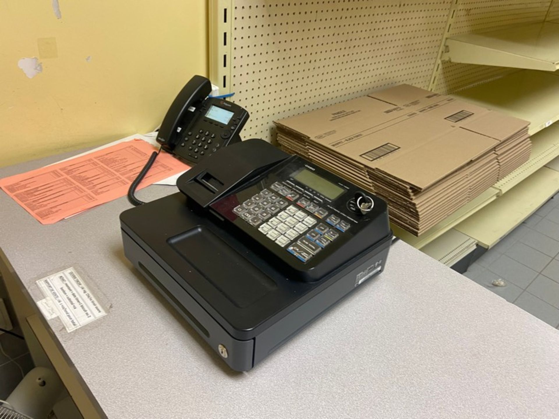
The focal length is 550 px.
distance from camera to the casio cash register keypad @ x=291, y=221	88.9 cm.
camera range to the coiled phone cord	112.9 cm.
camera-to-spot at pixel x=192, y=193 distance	94.6 cm.
